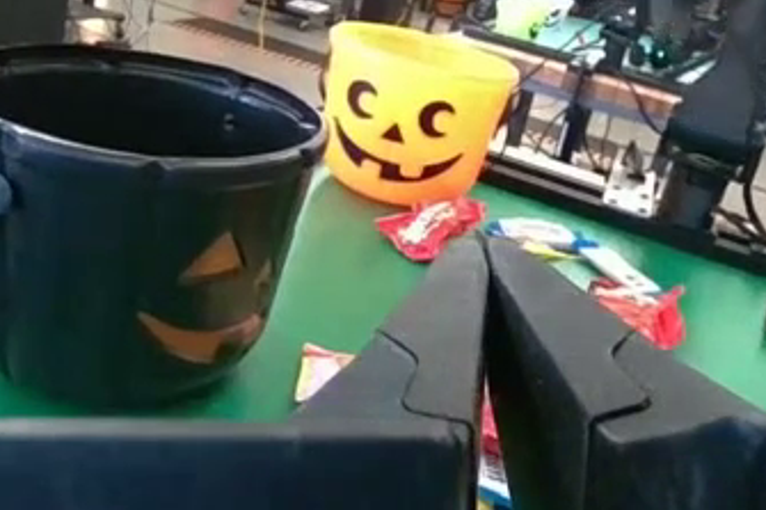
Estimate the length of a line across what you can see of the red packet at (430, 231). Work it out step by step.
True size ≈ 7.6 cm
Endpoints: (395, 243), (484, 214)
Size in the image = sqrt((484 - 395)^2 + (243 - 214)^2) = 94 px
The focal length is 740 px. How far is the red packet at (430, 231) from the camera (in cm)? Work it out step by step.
Distance = focal length * true size / size in the image = 740 * 7.6 / 94 = 59.8 cm
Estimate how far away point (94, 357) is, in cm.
30.8
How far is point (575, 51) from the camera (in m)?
1.950
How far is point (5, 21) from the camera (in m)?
3.173
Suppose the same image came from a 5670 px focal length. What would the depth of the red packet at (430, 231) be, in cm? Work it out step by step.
Distance = focal length * true size / size in the image = 5670 * 7.6 / 94 = 458.4 cm
